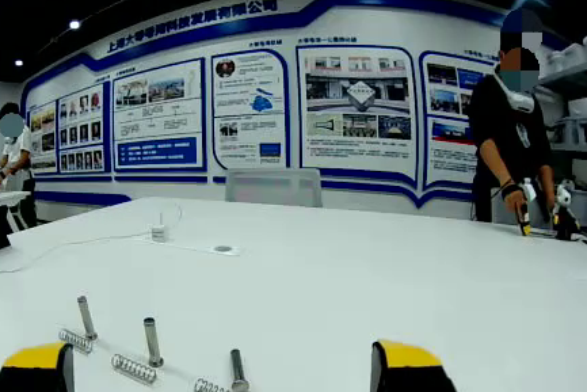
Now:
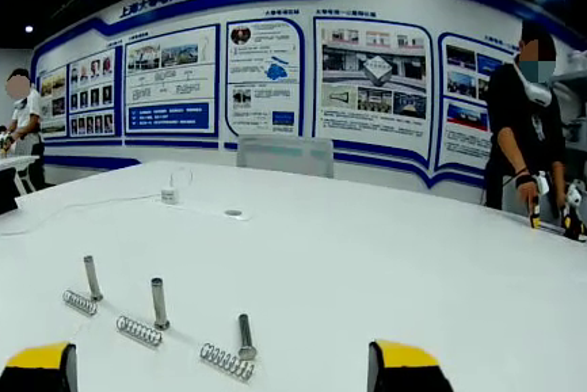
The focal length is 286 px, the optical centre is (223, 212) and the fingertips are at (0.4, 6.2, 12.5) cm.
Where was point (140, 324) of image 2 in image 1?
[134, 362]
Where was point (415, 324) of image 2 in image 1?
[412, 335]
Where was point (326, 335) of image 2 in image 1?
[317, 364]
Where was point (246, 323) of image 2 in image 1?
[238, 358]
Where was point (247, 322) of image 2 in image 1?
[239, 356]
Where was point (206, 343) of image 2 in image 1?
[200, 379]
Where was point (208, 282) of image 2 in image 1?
[199, 319]
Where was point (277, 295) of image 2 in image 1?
[268, 328]
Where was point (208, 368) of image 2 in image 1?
out of view
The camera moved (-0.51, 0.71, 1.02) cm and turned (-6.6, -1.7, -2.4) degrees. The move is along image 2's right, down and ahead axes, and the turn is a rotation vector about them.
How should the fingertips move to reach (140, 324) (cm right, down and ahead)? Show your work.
Same point in image 1: (134, 362)
Lens distortion: too large to triangulate
Depth ≈ 26.9 cm
Right of the camera ≈ -8.5 cm
Down from the camera ≈ 11.5 cm
Offset = (right, down, depth) − fingertips = (-8.5, 11.5, 26.9) − (0.4, 6.2, 12.5) = (-8.9, 5.3, 14.4) cm
If I closed now, would that point be between the fingertips? no
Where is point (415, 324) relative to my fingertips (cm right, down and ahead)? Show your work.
Same point in image 1: (412, 335)
Lens distortion: too large to triangulate
Depth ≈ 26.0 cm
Right of the camera ≈ 22.5 cm
Down from the camera ≈ 13.1 cm
Offset = (right, down, depth) − fingertips = (22.5, 13.1, 26.0) − (0.4, 6.2, 12.5) = (22.1, 6.9, 13.5) cm
If I closed now, would that point be between the fingertips? no
